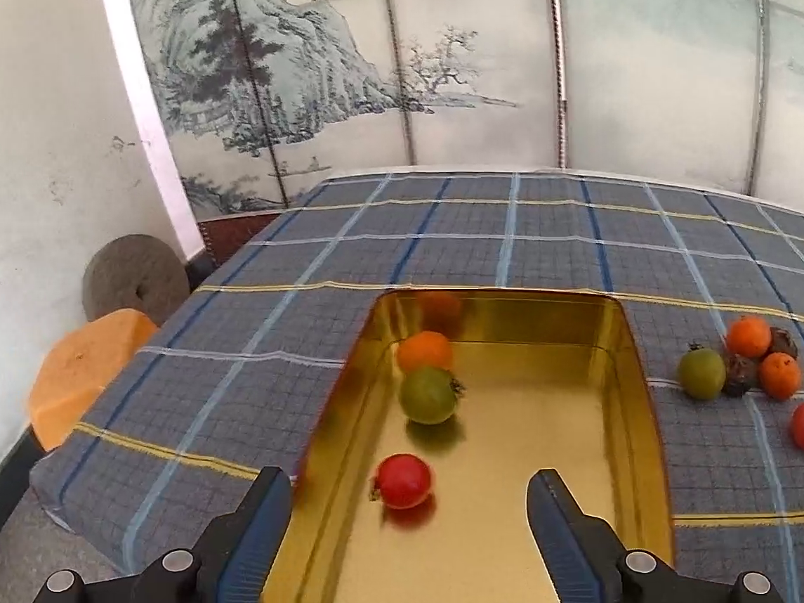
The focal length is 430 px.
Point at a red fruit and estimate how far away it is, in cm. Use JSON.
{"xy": [403, 479], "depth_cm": 21.8}
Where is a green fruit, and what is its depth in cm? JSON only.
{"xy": [699, 368], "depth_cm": 24.1}
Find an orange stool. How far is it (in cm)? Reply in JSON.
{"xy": [95, 352], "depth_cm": 70.7}
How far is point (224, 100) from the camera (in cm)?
119.1
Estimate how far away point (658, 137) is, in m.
0.769
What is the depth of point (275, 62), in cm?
106.8
